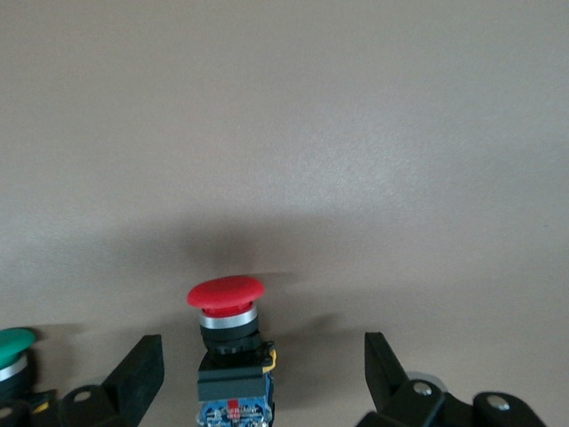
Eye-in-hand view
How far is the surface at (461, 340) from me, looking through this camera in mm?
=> around 195 mm
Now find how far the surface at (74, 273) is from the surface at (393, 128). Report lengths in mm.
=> around 199 mm
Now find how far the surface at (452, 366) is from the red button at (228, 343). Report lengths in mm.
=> around 128 mm
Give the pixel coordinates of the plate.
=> not in this picture
